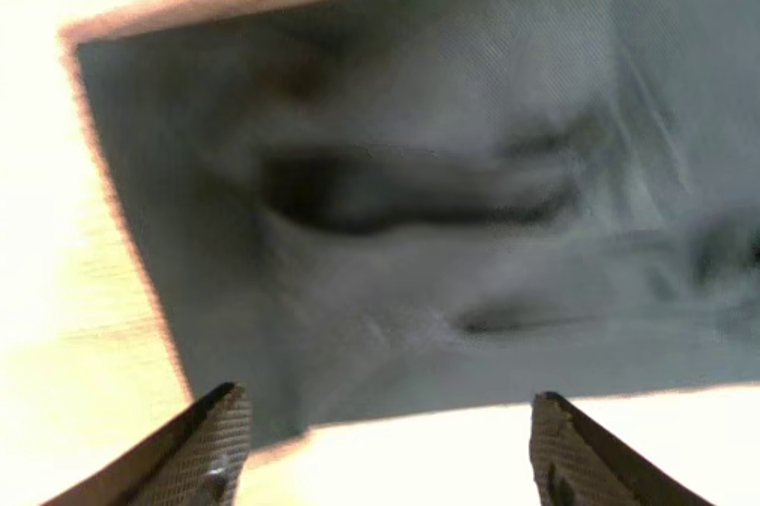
**Question:** Are my finger tips less than 2.9 inches off from the black garment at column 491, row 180?
(A) No
(B) Yes
**Answer:** (A)

